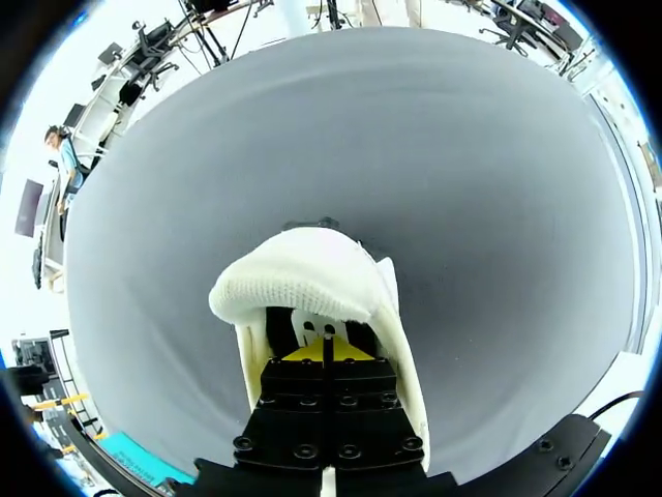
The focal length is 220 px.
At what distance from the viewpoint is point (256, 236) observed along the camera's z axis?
0.18 m

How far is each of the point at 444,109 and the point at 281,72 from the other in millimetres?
199

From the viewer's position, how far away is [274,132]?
190 mm

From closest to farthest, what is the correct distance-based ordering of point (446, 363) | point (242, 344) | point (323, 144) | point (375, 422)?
point (375, 422) → point (242, 344) → point (446, 363) → point (323, 144)

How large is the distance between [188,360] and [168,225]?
5.97 inches

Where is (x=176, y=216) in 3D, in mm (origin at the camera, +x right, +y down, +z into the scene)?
(-169, -41, 196)

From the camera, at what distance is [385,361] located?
8.2 cm

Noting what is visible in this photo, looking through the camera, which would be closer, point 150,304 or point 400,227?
point 400,227

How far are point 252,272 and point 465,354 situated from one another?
0.589ft

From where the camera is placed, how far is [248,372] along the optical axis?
0.09m

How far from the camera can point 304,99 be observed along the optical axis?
0.19 m

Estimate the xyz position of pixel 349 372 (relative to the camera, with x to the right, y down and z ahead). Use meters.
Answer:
(0.008, 0.046, 0.076)

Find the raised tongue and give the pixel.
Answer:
(300, 279)

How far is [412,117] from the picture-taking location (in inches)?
6.82

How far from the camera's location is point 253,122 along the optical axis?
7.69 inches

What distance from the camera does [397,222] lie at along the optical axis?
165 millimetres

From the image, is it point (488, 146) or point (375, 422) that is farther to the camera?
point (488, 146)

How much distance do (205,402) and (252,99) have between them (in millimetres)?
350
